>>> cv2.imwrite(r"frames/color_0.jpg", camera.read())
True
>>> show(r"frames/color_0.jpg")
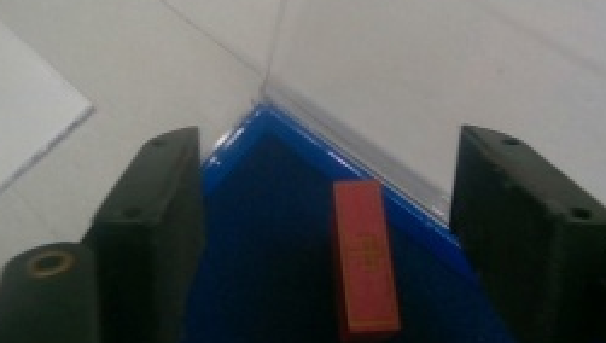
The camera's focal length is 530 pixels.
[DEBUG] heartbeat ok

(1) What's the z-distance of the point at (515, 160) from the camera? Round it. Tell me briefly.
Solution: I'd estimate 3 in.
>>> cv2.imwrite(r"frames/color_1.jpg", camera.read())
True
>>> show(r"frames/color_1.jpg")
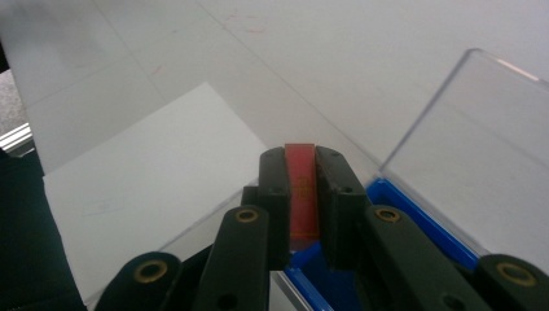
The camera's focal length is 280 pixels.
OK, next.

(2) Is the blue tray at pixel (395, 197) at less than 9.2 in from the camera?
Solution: Yep.
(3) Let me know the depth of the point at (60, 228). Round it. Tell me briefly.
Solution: Somewhere near 7 in.
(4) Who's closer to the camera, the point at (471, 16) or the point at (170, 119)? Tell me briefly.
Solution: I'd say the point at (170, 119).
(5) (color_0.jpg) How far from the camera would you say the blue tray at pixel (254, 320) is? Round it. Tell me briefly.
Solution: It's about 6 in away.
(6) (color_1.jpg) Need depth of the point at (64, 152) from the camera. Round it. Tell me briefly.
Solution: It's roughly 9 in from the lens.
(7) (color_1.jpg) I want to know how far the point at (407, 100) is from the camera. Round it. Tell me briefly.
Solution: The camera is 9 in from the point at (407, 100).
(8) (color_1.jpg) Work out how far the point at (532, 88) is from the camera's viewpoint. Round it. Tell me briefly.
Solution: 9 in from the camera.
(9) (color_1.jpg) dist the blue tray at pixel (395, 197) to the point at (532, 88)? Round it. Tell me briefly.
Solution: 6 in or so.
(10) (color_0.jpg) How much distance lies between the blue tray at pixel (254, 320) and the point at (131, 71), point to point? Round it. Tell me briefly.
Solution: About 4 in apart.
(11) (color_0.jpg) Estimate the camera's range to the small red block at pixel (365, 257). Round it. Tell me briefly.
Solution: 5 in from the camera.
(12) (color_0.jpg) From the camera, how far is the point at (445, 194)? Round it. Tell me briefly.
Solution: Its depth is about 7 in.
